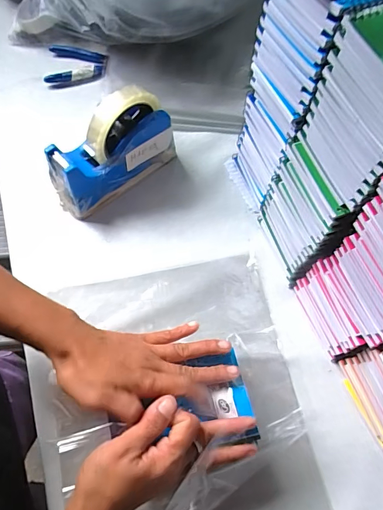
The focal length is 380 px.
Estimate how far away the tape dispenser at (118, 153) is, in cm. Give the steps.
Endpoints: (55, 192), (169, 114)
True size ≈ 16.5 cm
Apparent size = √((169 − 55)² + (192 − 114)²) = 138 px
Depth = focal length × true size ÷ apparent size = 380 × 16.5 ÷ 138 = 45.4 cm
